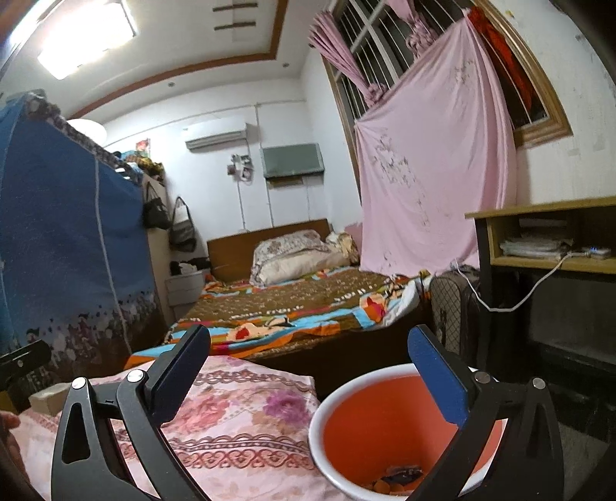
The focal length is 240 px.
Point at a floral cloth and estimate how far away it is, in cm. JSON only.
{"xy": [238, 432], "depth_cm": 20.6}
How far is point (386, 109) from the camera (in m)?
1.307
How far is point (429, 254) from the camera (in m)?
1.211
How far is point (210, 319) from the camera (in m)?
1.162
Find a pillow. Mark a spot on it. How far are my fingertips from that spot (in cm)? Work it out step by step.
Where the fingertips would meet: at (307, 322), depth ≈ 12.9 cm
Pillow: at (292, 266), depth ≈ 211.7 cm
Forward = object depth − fingertip depth = 211.7 − 12.9 = 198.8 cm
Right of the fingertips ≈ -12.0 cm
Down from the fingertips ≈ 4.7 cm
Total distance = √(forward² + right² + down²) = √(198.8² + (-12.0)² + 4.7²) = 199.2 cm
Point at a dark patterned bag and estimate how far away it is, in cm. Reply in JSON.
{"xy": [183, 234], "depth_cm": 242.3}
